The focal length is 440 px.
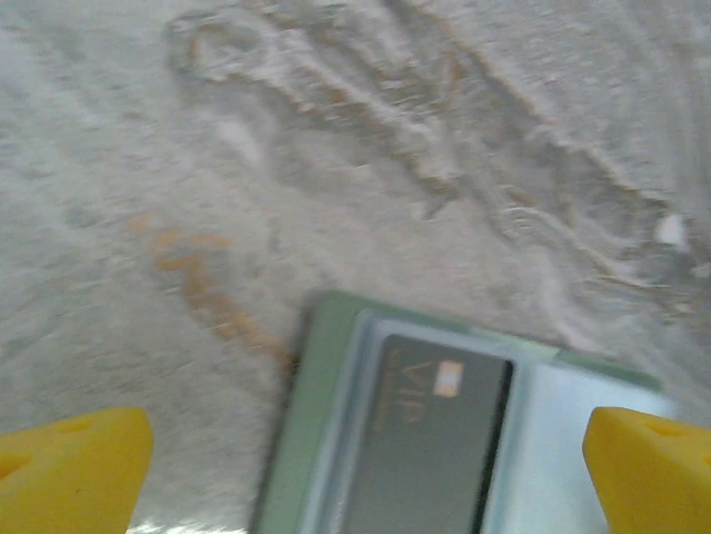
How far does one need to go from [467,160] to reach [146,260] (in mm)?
115

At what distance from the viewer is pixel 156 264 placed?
4.82 inches

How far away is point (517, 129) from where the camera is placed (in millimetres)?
173

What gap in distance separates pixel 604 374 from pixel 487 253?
77mm

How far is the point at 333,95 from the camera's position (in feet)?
0.47

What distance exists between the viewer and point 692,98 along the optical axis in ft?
0.71

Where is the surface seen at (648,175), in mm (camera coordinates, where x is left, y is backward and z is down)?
(-134, -201, -43)

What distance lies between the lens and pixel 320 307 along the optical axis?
0.460ft

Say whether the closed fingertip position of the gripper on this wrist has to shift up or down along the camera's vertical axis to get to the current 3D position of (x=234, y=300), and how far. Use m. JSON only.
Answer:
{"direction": "up", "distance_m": 0.025}

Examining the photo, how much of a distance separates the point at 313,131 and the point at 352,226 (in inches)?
1.30

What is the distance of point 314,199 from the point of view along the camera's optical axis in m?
0.14

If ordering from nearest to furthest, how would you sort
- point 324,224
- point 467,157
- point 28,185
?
point 28,185 < point 324,224 < point 467,157

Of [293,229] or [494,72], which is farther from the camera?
[494,72]

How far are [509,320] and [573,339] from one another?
3.5 cm

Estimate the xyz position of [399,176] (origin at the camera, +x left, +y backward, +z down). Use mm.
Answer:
(-13, -152, -32)

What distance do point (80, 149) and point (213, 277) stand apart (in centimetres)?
4.9

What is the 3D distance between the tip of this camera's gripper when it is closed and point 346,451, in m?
0.05

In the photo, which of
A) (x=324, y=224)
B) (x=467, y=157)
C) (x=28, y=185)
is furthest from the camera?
(x=467, y=157)

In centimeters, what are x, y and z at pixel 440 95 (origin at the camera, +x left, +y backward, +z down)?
(-2.9, -16.0, -6.3)

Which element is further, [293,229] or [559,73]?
[559,73]

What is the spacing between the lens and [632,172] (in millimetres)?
197

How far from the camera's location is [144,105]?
12.3 centimetres

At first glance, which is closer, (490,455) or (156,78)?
(156,78)

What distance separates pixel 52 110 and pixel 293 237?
0.238ft

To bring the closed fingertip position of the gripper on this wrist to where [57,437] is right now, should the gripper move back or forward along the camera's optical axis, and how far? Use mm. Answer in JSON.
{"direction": "back", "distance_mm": 18}

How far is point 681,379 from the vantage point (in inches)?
8.07

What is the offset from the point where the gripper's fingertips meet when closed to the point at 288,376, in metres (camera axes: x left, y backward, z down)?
(0.024, -0.043, -0.001)
